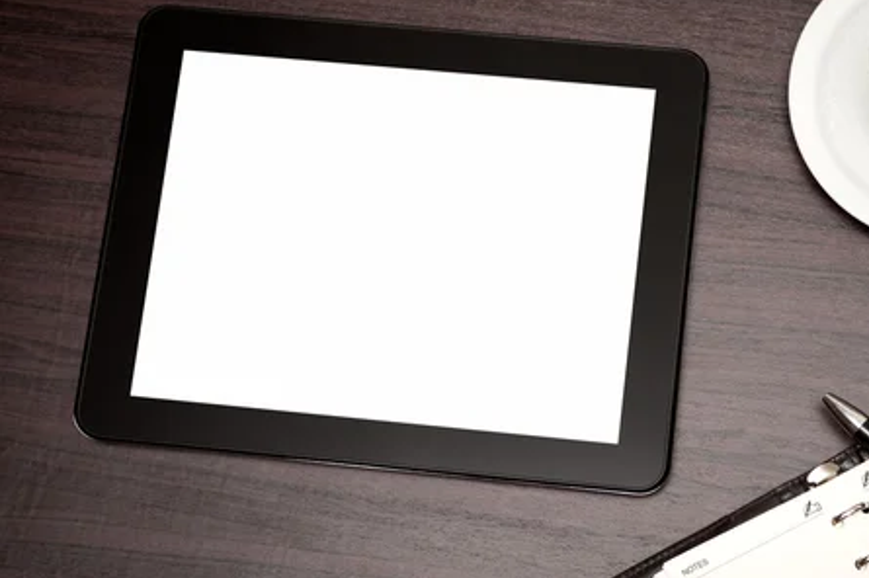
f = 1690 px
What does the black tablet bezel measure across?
roughly 9.5 inches
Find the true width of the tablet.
roughly 9.5 inches
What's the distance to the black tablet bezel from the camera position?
roughly 27.2 inches
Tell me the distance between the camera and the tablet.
roughly 27.6 inches
